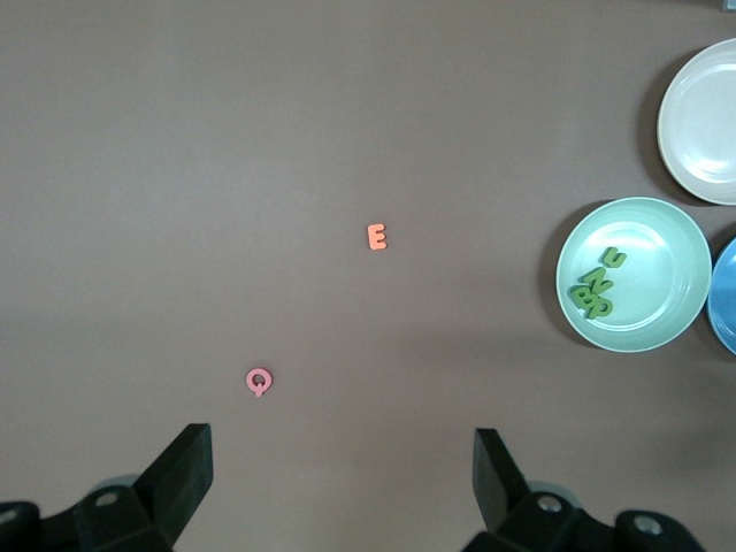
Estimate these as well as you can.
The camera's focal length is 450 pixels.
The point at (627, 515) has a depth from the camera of 10 centimeters.
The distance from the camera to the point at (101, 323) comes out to 59 centimeters.
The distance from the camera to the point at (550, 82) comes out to 56 centimeters.
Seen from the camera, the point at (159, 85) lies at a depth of 56 centimeters.
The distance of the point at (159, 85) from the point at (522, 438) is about 67 centimeters.
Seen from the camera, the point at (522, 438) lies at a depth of 61 centimeters.
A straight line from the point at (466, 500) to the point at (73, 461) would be 55 centimeters long.
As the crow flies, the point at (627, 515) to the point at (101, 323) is 65 centimeters.
